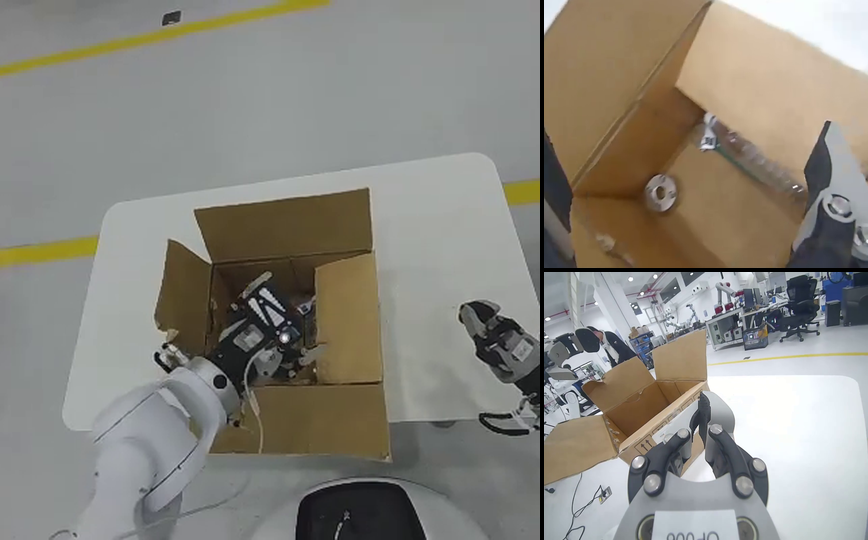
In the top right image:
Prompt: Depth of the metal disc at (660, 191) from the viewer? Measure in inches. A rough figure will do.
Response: 19

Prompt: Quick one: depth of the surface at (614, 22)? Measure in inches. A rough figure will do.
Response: 12

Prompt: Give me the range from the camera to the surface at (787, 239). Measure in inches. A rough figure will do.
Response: 16

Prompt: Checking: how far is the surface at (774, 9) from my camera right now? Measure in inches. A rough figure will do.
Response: 19

